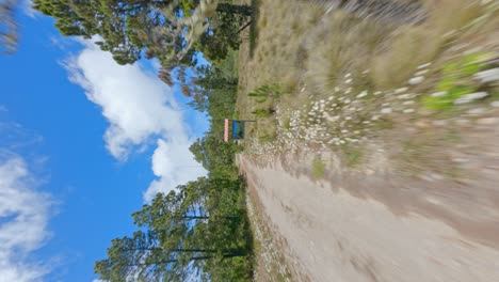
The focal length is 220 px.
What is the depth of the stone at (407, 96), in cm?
403.1
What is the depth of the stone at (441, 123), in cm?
352.3
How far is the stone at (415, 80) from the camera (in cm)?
386.3
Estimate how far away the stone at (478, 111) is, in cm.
307.6
